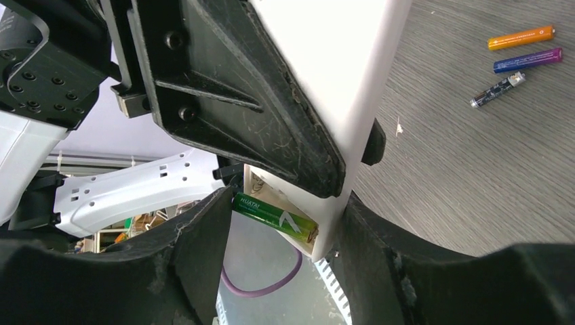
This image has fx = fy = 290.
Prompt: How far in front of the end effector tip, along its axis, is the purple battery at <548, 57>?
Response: Approximately 4.8 inches.

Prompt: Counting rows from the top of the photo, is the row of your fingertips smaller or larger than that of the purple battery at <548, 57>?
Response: The row number is larger for the fingertips.

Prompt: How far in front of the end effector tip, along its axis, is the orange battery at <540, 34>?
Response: Approximately 5.5 inches.

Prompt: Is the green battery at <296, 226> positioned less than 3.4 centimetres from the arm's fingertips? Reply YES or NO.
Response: YES

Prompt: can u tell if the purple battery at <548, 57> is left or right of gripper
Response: Right, as far as I can tell.

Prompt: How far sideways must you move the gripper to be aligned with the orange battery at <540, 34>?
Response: About 7.8 inches to the right.

